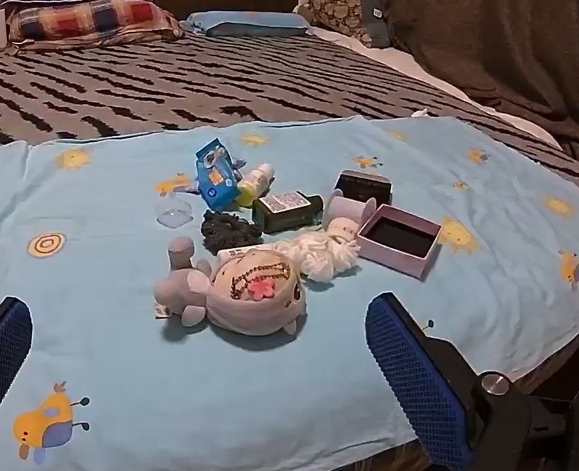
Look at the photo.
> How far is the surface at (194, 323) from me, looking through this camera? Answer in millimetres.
325 mm
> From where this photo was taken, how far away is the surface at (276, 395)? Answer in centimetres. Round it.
29 cm
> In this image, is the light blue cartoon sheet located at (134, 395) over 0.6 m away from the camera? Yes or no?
no
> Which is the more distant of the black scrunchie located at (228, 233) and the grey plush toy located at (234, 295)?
the black scrunchie
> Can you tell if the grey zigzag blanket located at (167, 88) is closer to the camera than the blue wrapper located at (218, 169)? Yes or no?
no
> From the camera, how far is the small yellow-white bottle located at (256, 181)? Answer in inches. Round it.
20 in
